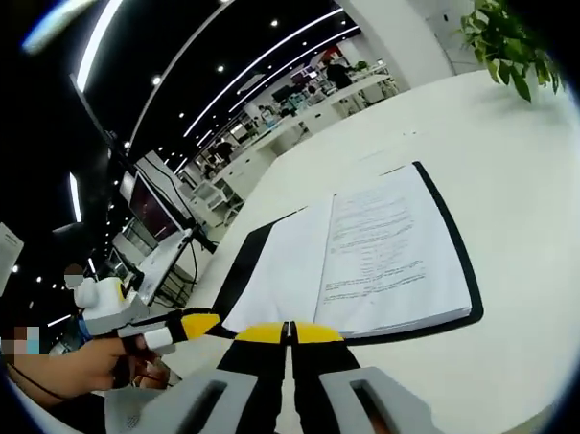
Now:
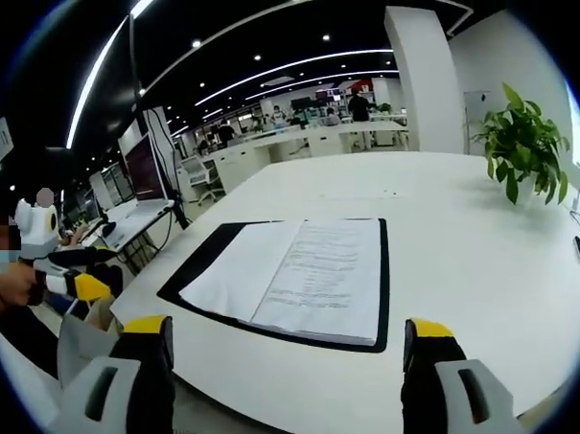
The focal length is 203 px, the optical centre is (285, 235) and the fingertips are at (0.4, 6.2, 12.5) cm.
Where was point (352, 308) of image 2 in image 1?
[430, 274]
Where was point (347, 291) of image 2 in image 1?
[416, 257]
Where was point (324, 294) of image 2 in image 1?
[390, 271]
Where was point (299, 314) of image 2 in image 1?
[369, 307]
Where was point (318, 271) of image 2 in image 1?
[372, 245]
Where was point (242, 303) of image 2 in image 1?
[295, 314]
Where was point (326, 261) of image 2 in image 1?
[376, 229]
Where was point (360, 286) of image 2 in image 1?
[429, 245]
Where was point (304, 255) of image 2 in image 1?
[348, 232]
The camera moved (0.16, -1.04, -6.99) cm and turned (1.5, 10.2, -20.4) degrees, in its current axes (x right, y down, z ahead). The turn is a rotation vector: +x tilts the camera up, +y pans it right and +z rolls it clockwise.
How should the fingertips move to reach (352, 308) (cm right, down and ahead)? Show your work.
Same point in image 1: (430, 274)
Lens distortion: too large to triangulate
Depth by eye ≈ 26.1 cm
Right of the camera ≈ 9.4 cm
Down from the camera ≈ 10.2 cm
From the fingertips = (right, down, depth) − fingertips = (9.4, 10.2, 26.1) − (0.4, 6.2, 12.5) = (9.0, 4.0, 13.6) cm
If I closed now, would that point be between the fingertips? no
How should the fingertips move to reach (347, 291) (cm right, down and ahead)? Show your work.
Same point in image 1: (416, 257)
Lens distortion: too large to triangulate
Depth by eye ≈ 28.9 cm
Right of the camera ≈ 9.5 cm
Down from the camera ≈ 8.5 cm
From the fingertips = (right, down, depth) − fingertips = (9.5, 8.5, 28.9) − (0.4, 6.2, 12.5) = (9.1, 2.3, 16.4) cm
If I closed now, would that point be between the fingertips? no
